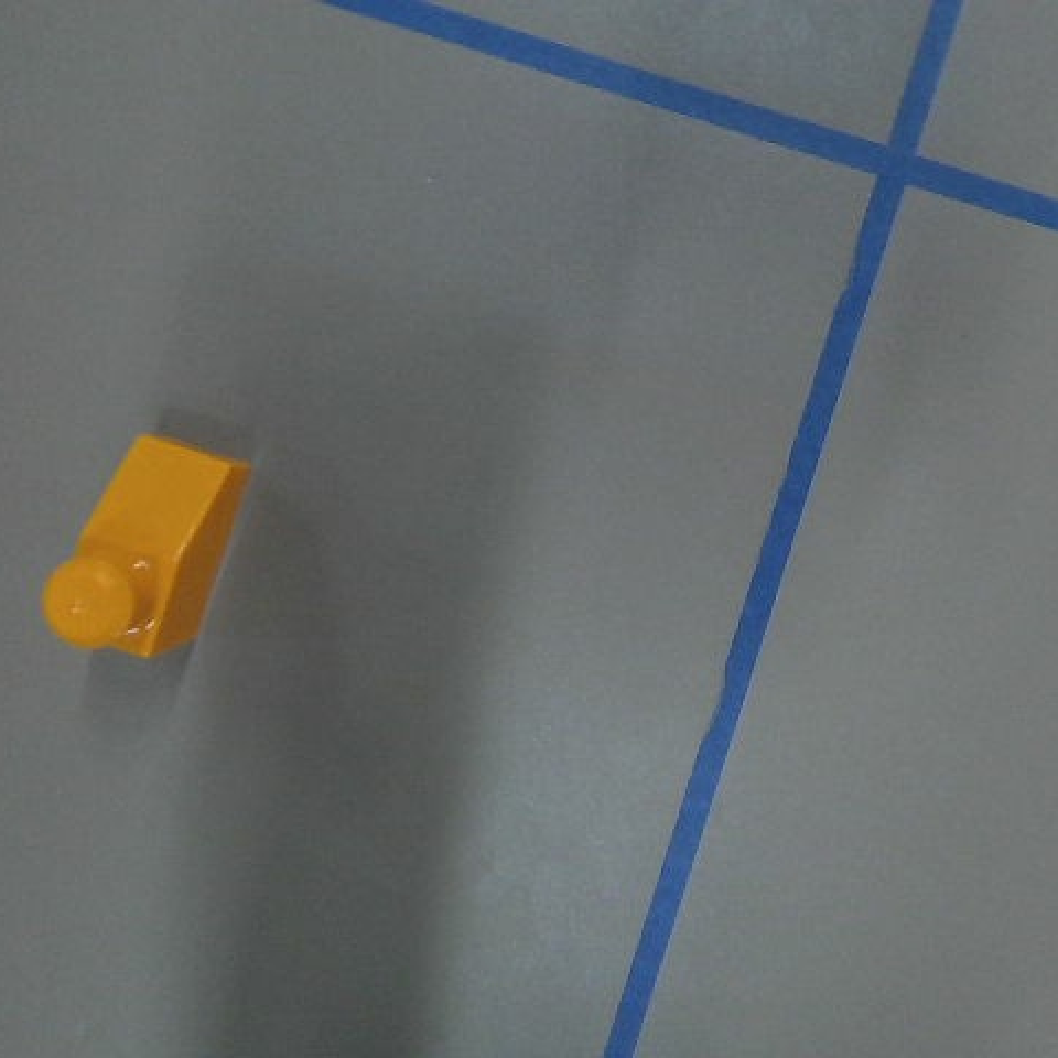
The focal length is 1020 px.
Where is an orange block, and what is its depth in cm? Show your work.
Pixel: (133, 585)
Opposite edges: (110, 645), (177, 442)
Span in the image = √((177 - 110)² + (645 - 442)²) = 214 px
Physical span ≈ 6.7 cm
Depth = focal length · physical span / span in the image = 1020 · 6.7 / 214 = 31.9 cm
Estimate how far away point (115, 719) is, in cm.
34.7
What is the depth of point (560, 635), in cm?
35.0
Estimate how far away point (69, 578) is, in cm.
28.7
